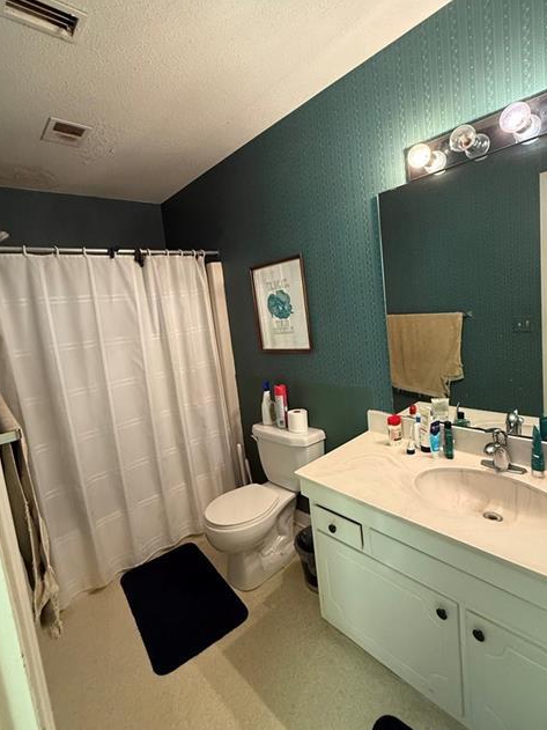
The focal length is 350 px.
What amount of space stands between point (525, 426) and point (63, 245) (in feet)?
9.27

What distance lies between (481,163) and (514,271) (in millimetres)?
406

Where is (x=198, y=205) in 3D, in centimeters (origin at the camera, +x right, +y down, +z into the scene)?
(-54, -114, 247)

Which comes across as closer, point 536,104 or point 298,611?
point 536,104

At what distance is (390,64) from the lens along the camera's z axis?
138 cm

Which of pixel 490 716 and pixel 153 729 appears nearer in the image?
pixel 490 716

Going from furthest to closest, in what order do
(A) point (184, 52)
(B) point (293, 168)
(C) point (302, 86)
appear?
(B) point (293, 168)
(C) point (302, 86)
(A) point (184, 52)

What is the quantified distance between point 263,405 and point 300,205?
3.90 feet

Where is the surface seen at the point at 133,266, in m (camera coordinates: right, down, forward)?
(-0.85, -0.60, 2.10)

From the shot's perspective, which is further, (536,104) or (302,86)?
(302,86)

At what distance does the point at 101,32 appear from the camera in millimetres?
1144

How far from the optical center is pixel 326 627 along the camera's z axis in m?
1.64

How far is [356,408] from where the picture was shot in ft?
6.08

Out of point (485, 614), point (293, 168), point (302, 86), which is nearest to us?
point (485, 614)

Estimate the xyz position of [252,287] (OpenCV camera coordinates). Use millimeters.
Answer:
(-134, -502, 2237)

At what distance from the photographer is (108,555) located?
6.85ft

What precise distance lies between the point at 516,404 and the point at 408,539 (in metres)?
0.64

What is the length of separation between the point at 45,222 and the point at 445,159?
2398mm

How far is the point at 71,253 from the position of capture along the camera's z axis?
6.68 ft

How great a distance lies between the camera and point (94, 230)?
8.23 feet

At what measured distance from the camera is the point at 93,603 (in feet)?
6.38

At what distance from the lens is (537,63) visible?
1.06m

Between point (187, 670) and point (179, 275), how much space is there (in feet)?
6.64
